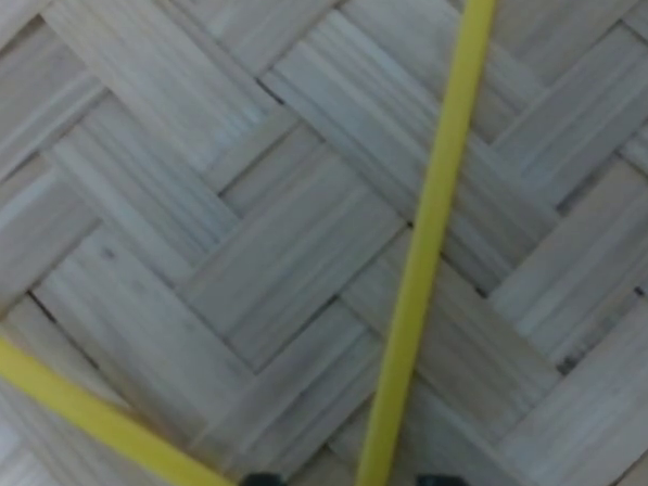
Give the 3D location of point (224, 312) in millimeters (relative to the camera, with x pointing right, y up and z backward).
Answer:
(-14, -10, -132)

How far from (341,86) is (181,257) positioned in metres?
0.033

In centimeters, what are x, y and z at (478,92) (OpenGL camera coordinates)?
(2.2, 2.1, -13.8)

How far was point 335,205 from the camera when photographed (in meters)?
0.134

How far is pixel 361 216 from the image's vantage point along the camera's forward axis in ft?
0.440

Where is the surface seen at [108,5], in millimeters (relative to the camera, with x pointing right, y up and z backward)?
(-31, 34, -144)

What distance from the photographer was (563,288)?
0.131 m

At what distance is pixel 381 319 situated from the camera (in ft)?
0.431

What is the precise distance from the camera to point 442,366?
130 mm

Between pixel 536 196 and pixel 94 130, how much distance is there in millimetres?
62

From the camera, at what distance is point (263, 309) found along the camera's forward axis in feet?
0.434

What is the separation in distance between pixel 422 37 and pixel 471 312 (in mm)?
39

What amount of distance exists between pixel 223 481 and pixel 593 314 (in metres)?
0.054

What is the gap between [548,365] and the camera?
0.129 m

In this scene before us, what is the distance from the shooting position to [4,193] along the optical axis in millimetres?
139

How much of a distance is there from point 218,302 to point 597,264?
0.051 meters

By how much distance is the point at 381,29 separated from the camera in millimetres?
140

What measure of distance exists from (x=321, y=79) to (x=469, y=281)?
0.035 meters
